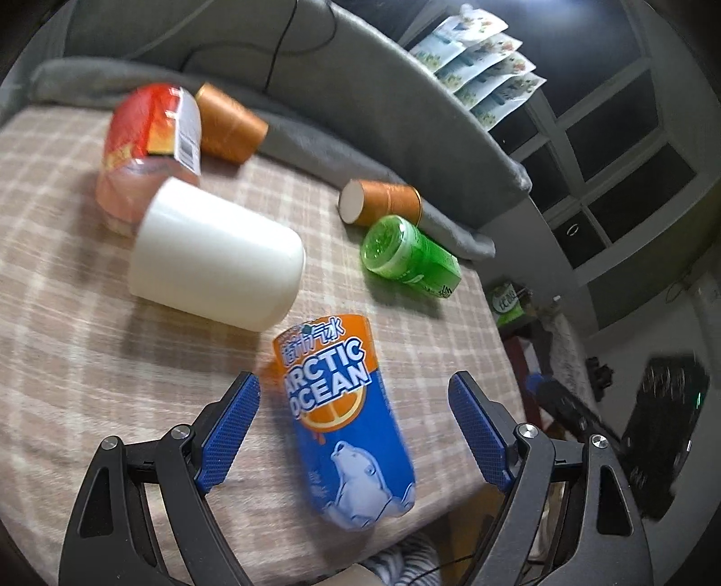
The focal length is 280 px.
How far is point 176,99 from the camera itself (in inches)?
5.04

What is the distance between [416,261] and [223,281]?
0.20 meters

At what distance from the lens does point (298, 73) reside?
24.5cm

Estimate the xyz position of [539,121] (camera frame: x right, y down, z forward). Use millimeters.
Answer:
(950, -920, 975)

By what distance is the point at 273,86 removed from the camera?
25.4 centimetres

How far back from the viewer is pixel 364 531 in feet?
0.51

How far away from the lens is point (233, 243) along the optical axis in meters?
0.13

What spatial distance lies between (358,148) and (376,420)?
35.5cm

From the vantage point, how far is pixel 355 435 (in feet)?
0.43

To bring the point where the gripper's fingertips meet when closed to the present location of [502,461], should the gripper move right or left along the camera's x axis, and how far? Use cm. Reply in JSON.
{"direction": "right", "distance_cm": 4.4}

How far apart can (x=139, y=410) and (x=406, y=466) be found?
0.513ft

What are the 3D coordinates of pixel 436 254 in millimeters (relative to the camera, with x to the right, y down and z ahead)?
(93, -52, 304)

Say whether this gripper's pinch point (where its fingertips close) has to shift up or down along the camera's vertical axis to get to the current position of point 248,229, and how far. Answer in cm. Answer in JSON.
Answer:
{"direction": "up", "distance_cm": 7.3}

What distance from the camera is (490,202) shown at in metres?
0.47

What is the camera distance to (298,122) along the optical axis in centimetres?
28.4

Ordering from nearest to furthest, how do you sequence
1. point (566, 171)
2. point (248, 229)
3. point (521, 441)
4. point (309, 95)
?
point (521, 441)
point (248, 229)
point (309, 95)
point (566, 171)

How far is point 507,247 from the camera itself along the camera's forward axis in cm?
61.7

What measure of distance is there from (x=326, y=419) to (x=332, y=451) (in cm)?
1.8

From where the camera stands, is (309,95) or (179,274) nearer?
(179,274)

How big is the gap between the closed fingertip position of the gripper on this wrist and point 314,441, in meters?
0.05

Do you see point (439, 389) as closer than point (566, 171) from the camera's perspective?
Yes

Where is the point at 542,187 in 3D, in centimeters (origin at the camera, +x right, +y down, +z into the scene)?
(122.6, -73.3, 140.4)

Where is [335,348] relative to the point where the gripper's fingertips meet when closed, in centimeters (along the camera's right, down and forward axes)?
(-1.1, -0.8, 1.8)

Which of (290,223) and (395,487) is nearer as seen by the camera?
(395,487)

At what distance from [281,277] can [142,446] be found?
0.11 m

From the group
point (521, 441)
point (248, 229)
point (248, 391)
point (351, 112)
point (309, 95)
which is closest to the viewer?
point (521, 441)

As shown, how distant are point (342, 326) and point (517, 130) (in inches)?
61.04
